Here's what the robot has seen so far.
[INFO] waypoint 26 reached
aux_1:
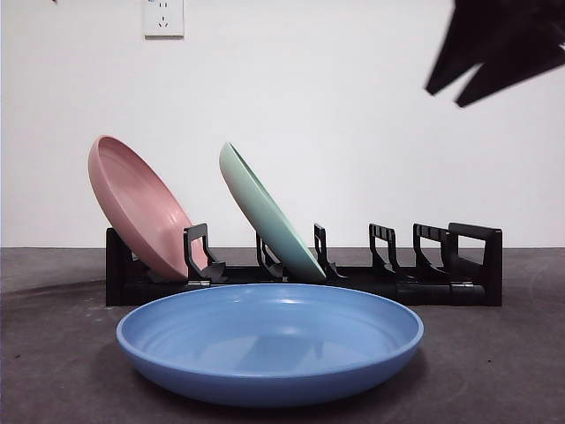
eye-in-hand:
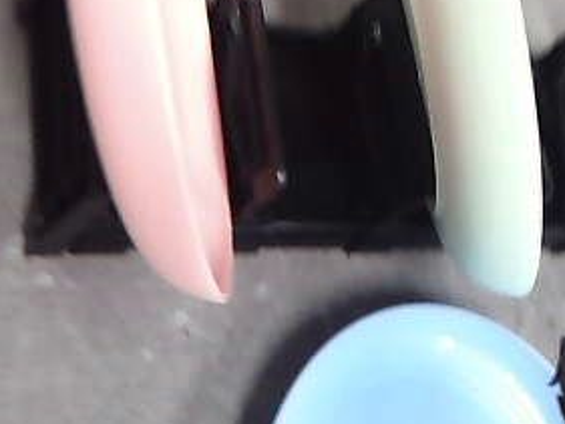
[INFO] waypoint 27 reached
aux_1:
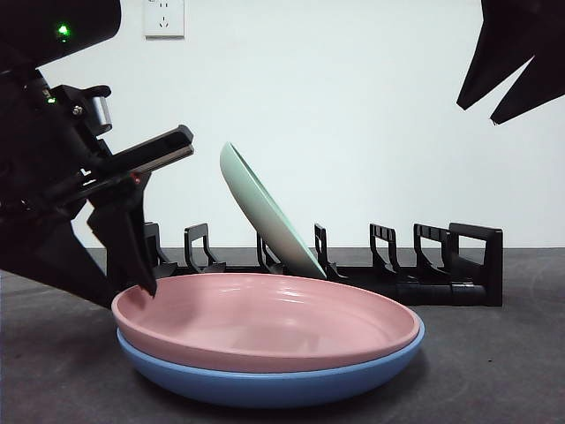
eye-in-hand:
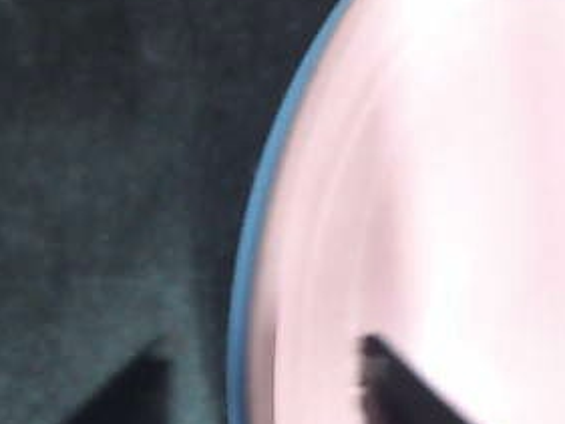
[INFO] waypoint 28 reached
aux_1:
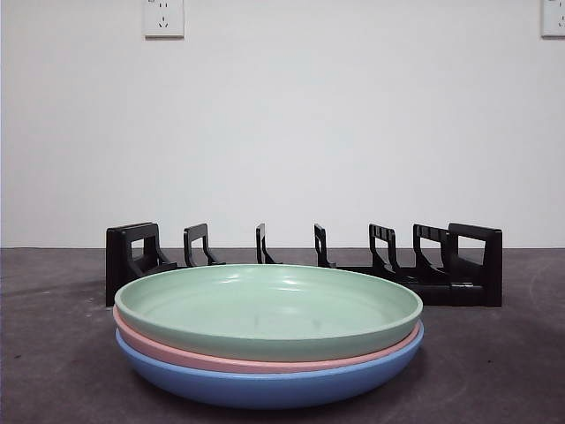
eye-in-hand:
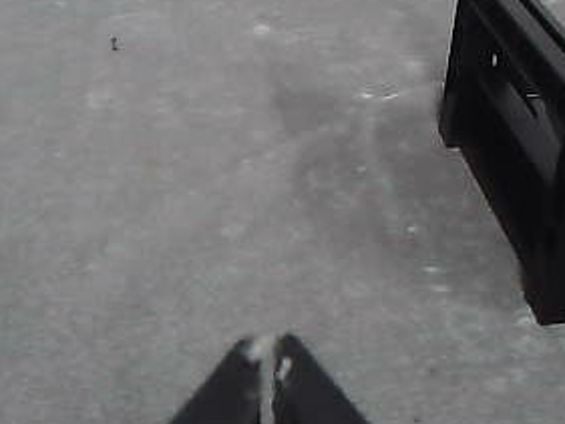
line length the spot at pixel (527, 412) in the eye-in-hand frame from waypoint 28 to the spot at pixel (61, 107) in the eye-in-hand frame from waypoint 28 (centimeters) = 24.2
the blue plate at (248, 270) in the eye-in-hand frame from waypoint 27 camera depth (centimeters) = 13.9
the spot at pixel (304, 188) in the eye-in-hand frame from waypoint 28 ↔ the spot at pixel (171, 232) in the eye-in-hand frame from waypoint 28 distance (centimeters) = 5.8
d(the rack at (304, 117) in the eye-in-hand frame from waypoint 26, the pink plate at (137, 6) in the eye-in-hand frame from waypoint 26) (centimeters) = 21.0
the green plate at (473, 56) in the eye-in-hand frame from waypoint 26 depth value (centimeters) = 31.0
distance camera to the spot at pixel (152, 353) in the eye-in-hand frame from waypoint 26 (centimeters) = 38.5
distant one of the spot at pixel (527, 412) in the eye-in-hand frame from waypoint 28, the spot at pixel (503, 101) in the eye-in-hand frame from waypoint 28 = spot at pixel (503, 101) in the eye-in-hand frame from waypoint 28
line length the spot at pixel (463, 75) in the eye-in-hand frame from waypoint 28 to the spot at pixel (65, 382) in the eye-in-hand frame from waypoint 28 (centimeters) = 19.8
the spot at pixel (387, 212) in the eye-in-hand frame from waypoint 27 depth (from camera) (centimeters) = 16.5
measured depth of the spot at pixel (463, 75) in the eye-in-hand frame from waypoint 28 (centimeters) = 37.0
